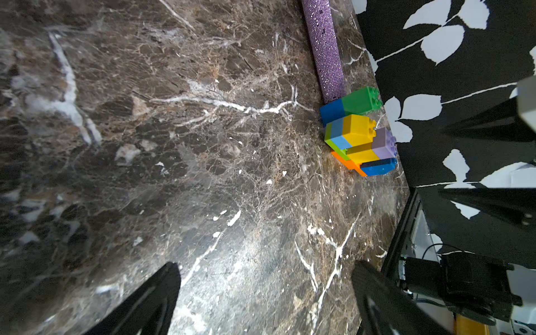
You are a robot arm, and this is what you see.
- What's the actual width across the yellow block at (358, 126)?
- 4.5 cm
